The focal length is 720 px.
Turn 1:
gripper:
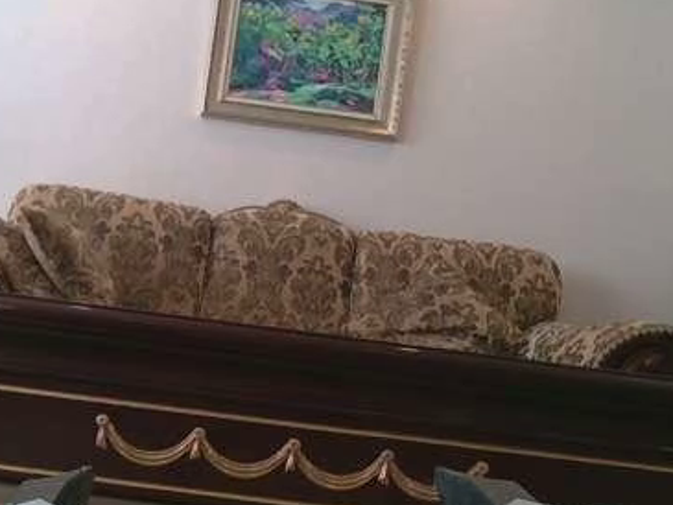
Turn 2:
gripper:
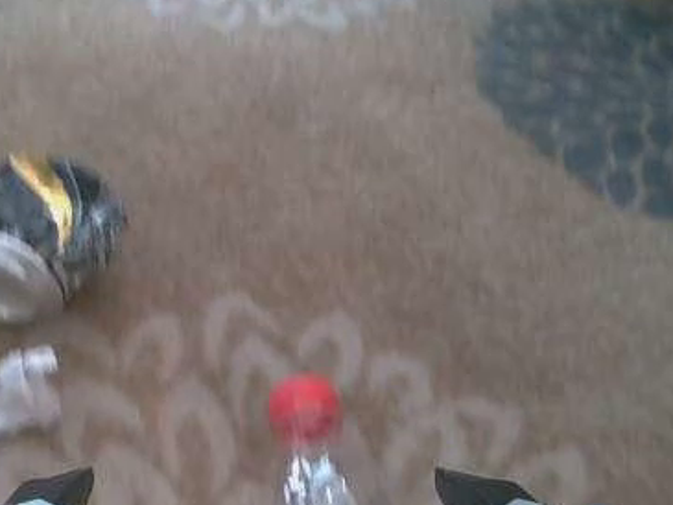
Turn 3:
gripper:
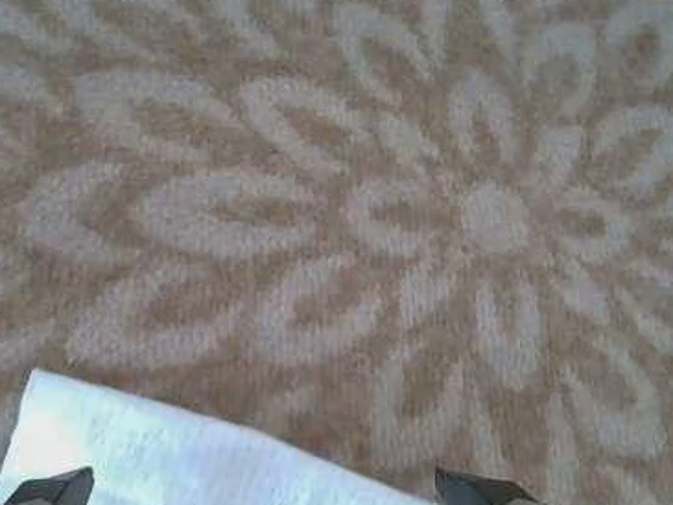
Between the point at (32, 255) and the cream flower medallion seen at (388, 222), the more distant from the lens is the cream flower medallion seen at (388, 222).
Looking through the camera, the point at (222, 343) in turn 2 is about 0.4m away.
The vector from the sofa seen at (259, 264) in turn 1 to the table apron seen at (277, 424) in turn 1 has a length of 1.8m.
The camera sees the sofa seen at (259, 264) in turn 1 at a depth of 2.6m.
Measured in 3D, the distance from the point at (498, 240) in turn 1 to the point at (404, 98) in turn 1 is 0.7m.
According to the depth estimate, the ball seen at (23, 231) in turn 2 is 0.3m from the camera.
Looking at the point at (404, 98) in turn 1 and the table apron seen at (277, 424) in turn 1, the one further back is the point at (404, 98) in turn 1.
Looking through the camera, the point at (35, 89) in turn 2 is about 0.5m away.
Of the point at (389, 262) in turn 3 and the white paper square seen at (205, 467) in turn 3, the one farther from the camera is the point at (389, 262) in turn 3.
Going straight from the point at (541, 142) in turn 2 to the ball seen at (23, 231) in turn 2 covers 0.4m.
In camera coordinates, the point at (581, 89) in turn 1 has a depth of 3.2m.
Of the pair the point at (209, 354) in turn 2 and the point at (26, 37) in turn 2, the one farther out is the point at (26, 37) in turn 2.
